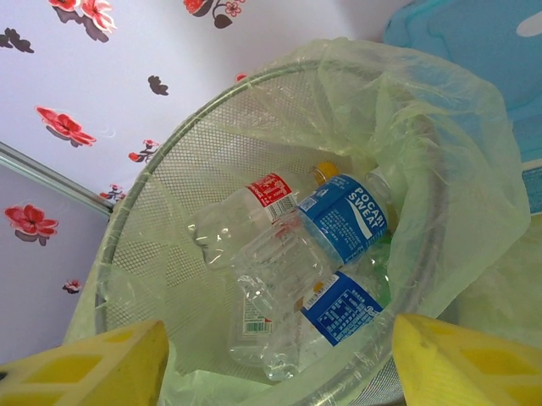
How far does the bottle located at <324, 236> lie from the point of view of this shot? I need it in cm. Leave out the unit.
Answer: 24.5
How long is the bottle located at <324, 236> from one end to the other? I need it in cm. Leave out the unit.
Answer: 13.9
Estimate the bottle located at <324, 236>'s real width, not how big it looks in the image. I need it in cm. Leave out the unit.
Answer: 5.6
